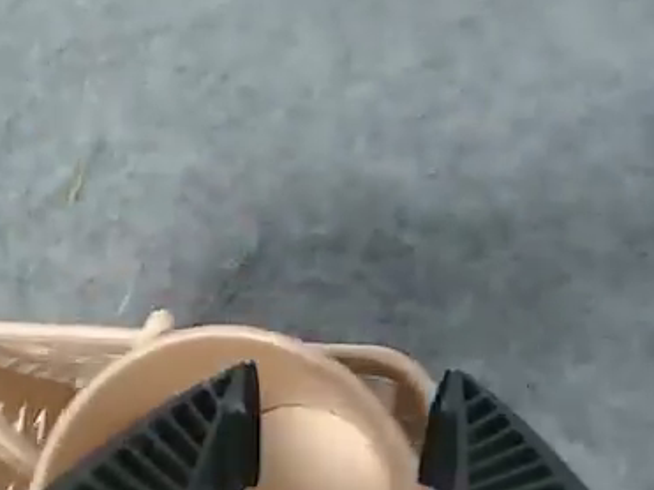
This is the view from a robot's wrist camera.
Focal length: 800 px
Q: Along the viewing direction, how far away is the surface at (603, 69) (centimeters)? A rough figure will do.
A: 34
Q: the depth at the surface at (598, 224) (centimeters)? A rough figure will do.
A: 33
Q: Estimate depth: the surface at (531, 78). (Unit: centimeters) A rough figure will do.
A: 34
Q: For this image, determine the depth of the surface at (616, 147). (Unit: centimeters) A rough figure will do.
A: 33
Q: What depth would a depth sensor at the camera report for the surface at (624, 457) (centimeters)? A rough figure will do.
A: 31
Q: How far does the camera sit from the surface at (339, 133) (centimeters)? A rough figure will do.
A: 35
